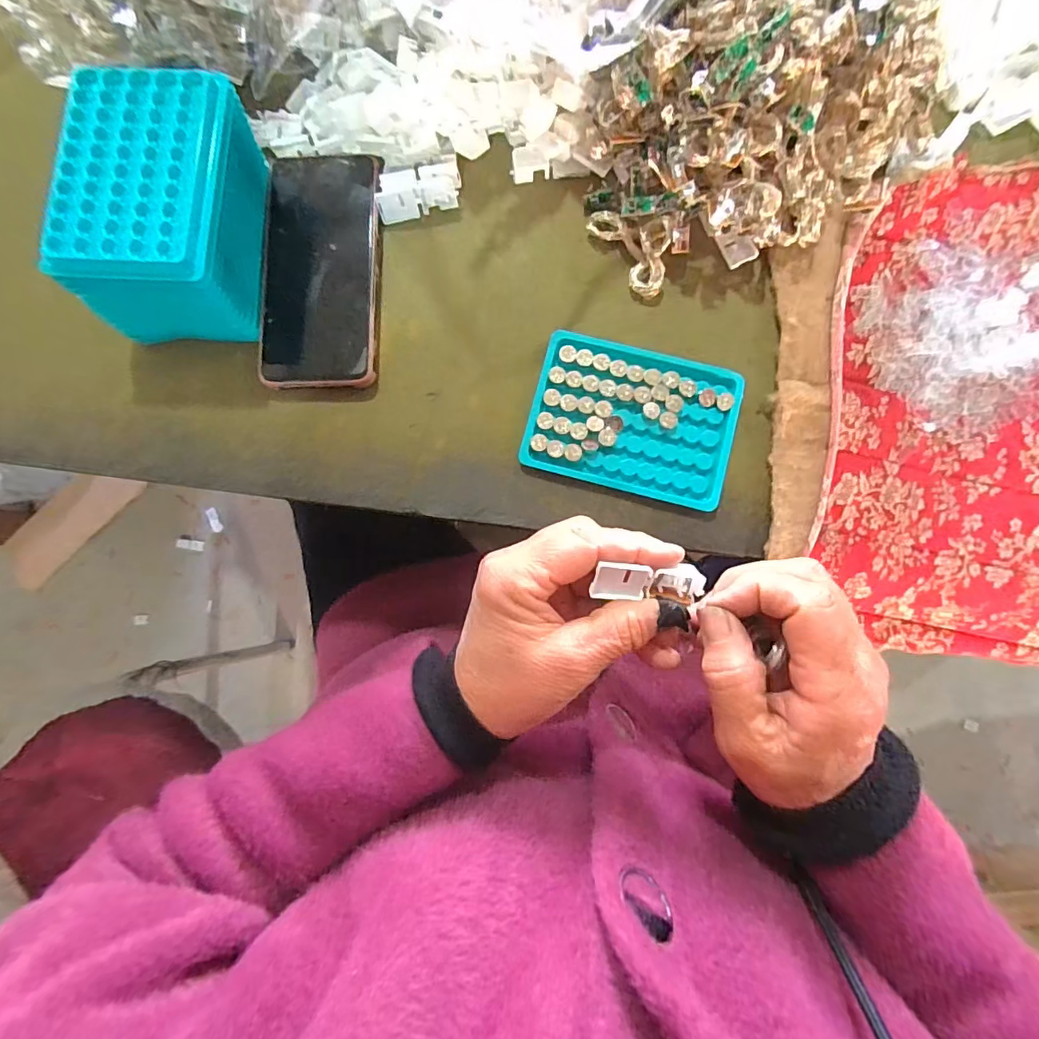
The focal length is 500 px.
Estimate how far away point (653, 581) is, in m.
0.23
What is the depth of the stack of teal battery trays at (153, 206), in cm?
31.9
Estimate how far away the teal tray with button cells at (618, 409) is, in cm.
32.6
